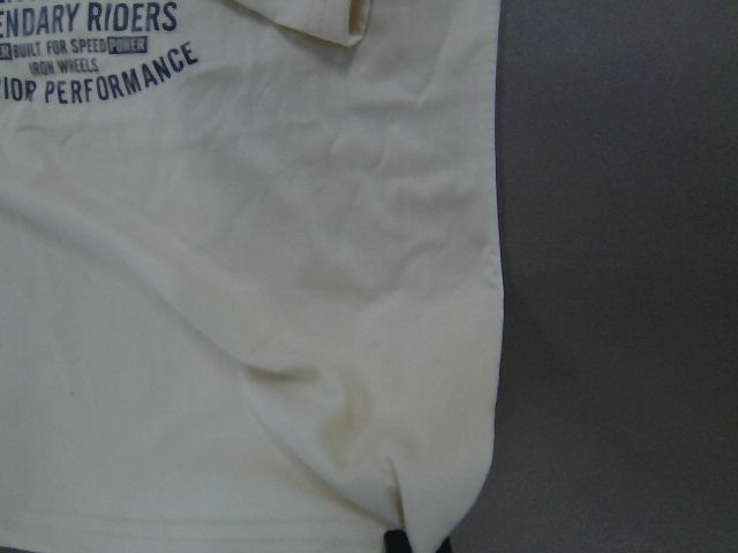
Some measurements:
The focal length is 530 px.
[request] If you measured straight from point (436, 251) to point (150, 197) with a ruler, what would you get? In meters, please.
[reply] 0.130 m
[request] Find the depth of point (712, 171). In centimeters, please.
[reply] 20.3 cm
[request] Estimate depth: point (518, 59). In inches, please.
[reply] 8.4 in
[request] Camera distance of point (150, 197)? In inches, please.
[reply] 9.4 in
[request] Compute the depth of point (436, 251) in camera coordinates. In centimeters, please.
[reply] 22.1 cm
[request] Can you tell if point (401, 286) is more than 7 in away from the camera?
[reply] yes
